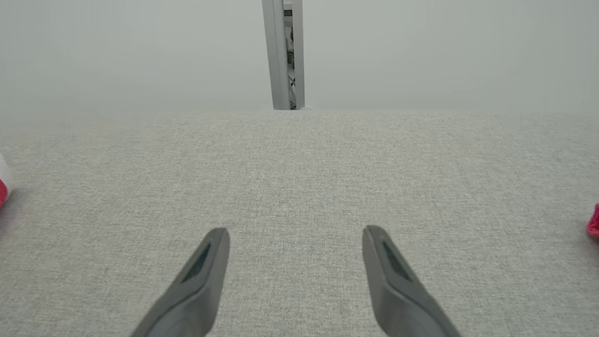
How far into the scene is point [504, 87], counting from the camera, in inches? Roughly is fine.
25 inches.
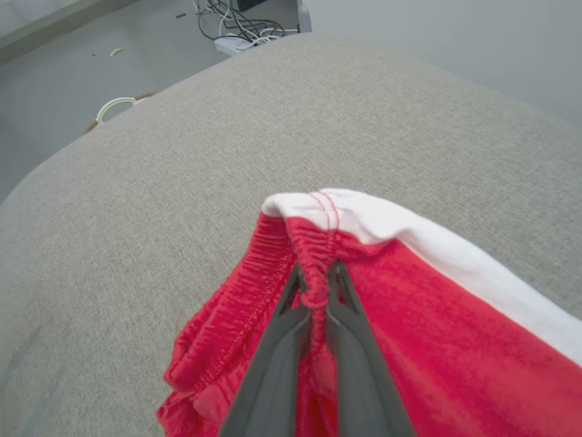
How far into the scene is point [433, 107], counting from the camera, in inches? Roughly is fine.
11 inches.
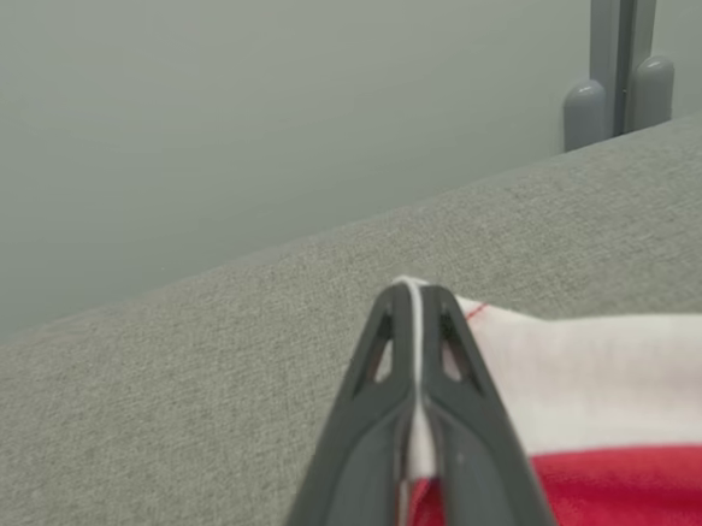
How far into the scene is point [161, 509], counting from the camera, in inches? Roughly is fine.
6 inches.
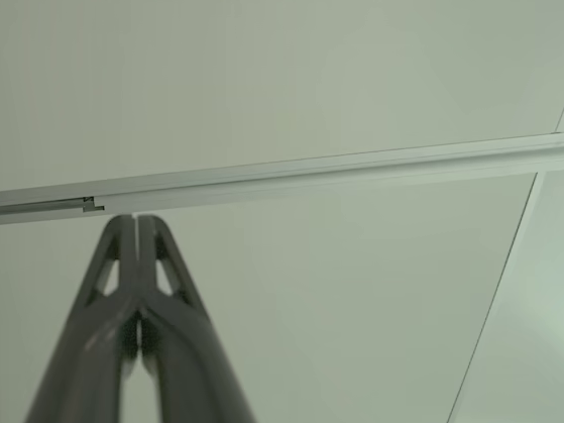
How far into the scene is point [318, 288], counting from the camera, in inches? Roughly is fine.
40 inches.
